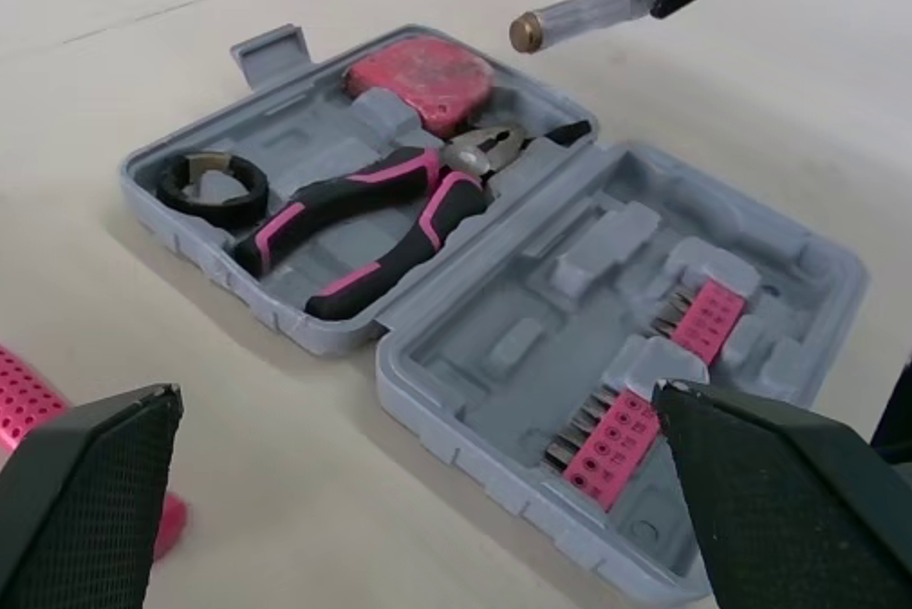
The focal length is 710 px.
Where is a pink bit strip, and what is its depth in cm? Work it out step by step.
Location: (605, 463)
Edge pixels: (593, 432), (637, 463)
Apparent span = √((637 - 593)² + (463 - 432)²) = 54 px
Actual span ≈ 1.6 cm
Depth = focal length × actual span / apparent span = 710 × 1.6 / 54 = 21.0 cm
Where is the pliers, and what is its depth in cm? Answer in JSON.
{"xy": [452, 174], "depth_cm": 29.2}
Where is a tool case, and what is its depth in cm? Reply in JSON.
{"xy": [537, 302], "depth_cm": 26.1}
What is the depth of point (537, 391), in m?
0.238
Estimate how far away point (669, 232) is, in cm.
30.2
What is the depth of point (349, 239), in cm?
27.4
